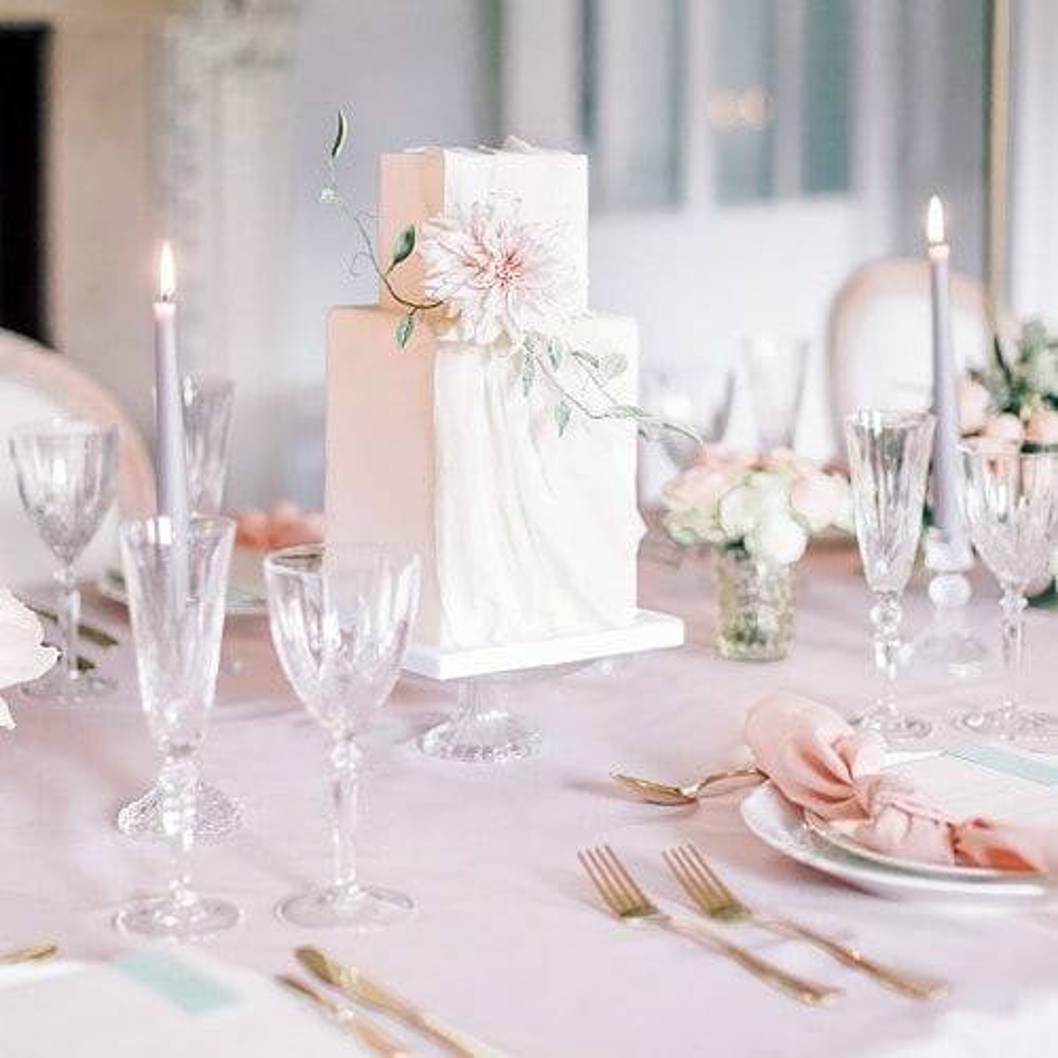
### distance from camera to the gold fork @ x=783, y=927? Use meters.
Approximately 1.64m.

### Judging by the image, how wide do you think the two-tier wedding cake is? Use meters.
I'd say 0.17m.

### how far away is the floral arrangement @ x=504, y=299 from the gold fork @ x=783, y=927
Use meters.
Close to 0.42m.

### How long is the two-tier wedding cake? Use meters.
Somewhere around 0.28m.

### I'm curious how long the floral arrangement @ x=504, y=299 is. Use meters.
Roughly 0.26m at its longest.

